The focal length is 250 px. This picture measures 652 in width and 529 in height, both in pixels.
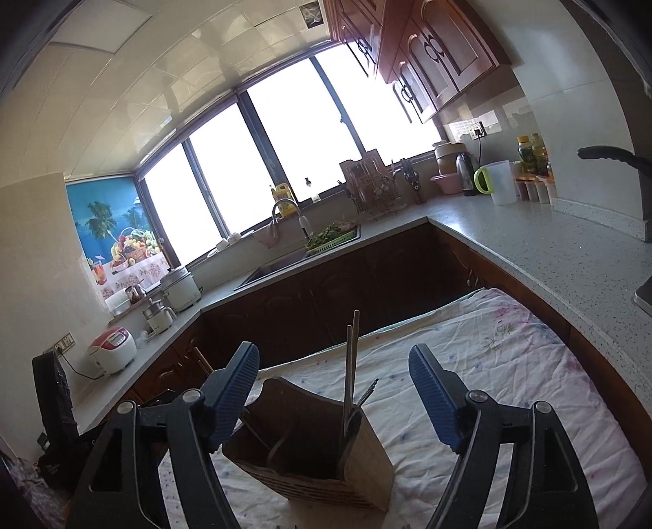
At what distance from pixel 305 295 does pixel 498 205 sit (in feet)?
3.357

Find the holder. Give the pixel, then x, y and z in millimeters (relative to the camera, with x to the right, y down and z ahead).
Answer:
[309,443], at (-21, 164, 211)

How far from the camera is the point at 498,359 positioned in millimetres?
309

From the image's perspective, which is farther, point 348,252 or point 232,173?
point 232,173

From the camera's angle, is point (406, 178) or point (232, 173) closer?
point (406, 178)

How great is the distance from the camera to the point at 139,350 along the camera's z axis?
1.142m

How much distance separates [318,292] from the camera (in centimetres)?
131.1

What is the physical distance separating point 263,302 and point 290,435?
1.213 m

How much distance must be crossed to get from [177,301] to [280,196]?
110.1 centimetres

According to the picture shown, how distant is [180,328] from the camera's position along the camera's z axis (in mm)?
1234

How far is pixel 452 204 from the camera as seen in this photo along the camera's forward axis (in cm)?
111.2

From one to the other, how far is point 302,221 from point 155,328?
1213mm

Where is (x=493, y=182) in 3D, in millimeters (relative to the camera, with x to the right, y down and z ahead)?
(607, -363, 747)

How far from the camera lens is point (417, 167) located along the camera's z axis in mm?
1424

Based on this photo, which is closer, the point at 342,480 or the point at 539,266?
the point at 342,480

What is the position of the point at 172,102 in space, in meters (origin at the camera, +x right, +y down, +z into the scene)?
(-1.209, -1.347, 1.256)

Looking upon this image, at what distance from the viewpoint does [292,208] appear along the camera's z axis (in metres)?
1.692

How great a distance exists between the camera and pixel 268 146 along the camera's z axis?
1.747 metres
